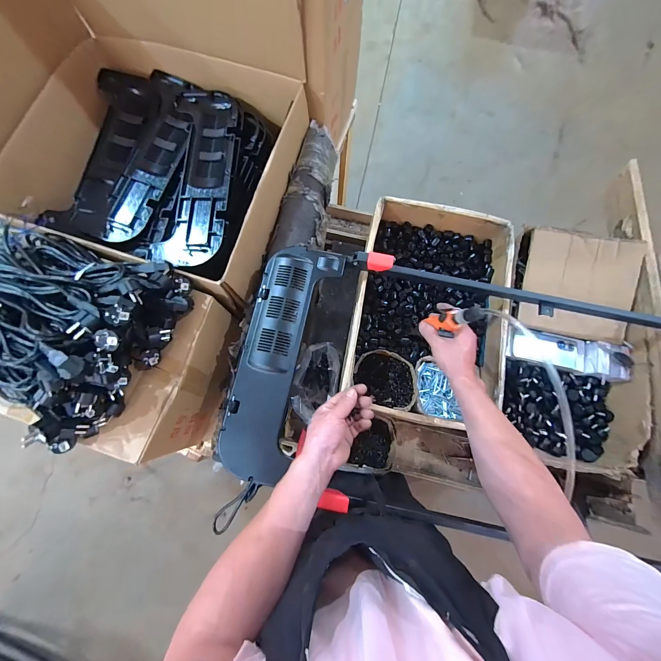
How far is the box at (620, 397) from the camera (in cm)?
71.5
